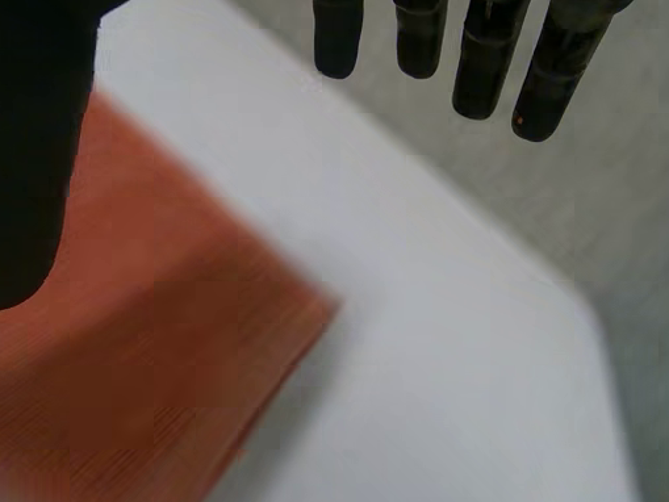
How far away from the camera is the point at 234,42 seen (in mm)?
598

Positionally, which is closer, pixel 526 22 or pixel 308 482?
pixel 308 482

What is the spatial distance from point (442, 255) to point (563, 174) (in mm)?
184

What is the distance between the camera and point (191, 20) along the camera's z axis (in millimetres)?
570

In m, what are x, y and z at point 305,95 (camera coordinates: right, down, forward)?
(-0.034, -0.179, 0.597)

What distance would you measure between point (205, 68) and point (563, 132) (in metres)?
0.380

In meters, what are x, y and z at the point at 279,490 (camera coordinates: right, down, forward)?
(-0.025, 0.110, 0.235)

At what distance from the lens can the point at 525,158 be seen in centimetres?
58.7

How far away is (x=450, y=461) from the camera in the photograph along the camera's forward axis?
1.048 ft

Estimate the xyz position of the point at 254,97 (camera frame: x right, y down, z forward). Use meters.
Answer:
(-0.080, -0.153, 0.516)

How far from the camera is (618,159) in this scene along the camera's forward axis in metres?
0.559

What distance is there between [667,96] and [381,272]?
35.3cm

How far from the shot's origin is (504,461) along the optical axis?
357 mm

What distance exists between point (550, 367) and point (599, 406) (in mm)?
66

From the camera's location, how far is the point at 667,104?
20.80 inches

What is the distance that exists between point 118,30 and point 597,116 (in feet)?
1.570

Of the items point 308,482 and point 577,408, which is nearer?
point 308,482

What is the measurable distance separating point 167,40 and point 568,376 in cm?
50.1

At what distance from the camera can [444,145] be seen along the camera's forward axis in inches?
23.86

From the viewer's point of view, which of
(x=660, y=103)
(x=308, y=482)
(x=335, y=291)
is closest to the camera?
(x=308, y=482)

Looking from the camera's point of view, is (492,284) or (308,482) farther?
(492,284)

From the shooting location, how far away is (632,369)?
642 millimetres

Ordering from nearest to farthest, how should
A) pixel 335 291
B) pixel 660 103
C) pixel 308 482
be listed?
pixel 308 482, pixel 335 291, pixel 660 103
